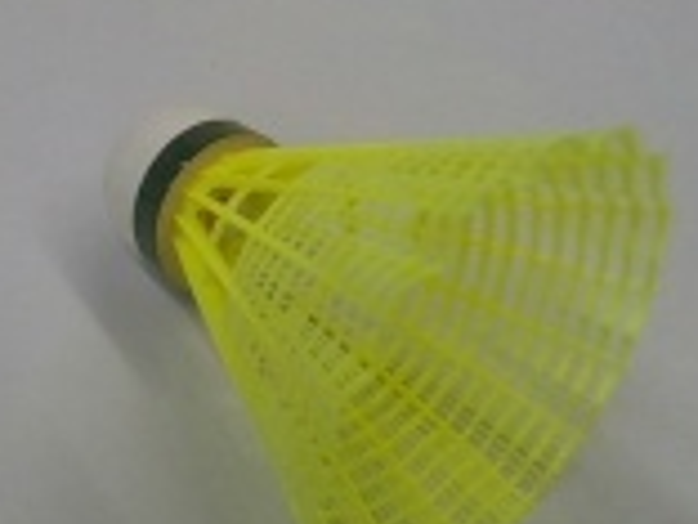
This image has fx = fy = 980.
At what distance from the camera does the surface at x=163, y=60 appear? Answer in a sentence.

The z-distance from the camera to the surface at x=163, y=60 is 19.4 cm.

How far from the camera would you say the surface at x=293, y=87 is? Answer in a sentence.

The camera sees the surface at x=293, y=87 at a depth of 19.4 cm.

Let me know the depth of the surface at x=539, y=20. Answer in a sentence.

The surface at x=539, y=20 sits 21.6 cm from the camera.

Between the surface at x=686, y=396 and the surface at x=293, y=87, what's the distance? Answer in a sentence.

A straight line from the surface at x=686, y=396 to the surface at x=293, y=87 would be 9.2 cm long.

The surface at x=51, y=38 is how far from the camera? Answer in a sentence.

The surface at x=51, y=38 sits 19.4 cm from the camera.

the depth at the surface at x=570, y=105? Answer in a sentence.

The image puts the surface at x=570, y=105 at a depth of 20.1 cm.

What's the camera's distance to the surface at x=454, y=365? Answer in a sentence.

The camera is separated from the surface at x=454, y=365 by 15.5 cm.

